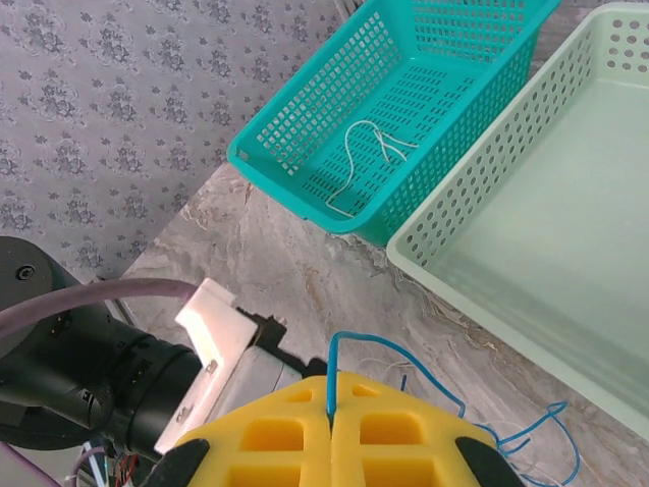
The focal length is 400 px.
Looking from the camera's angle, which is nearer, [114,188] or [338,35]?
[338,35]

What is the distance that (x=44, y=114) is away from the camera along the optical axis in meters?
0.568

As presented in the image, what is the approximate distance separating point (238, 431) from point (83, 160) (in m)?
0.684

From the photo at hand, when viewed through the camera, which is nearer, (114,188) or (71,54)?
(71,54)

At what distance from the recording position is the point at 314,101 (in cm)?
55.5

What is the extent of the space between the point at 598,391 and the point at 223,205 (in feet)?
1.785

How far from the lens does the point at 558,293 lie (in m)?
0.349

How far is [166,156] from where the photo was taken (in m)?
0.708

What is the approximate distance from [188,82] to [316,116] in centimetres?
26.6

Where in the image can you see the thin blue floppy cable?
[366,336]

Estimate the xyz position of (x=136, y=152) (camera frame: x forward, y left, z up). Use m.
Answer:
(0.670, 0.319, 0.154)

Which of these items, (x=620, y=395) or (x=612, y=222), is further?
(x=612, y=222)

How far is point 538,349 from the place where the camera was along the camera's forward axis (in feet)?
0.862

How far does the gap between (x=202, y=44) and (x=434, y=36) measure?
0.382 metres

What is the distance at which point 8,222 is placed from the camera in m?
0.592

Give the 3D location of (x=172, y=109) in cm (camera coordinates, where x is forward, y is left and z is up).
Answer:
(68.2, 26.1, 23.1)

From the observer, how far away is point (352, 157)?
55.8cm

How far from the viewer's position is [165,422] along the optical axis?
0.192m
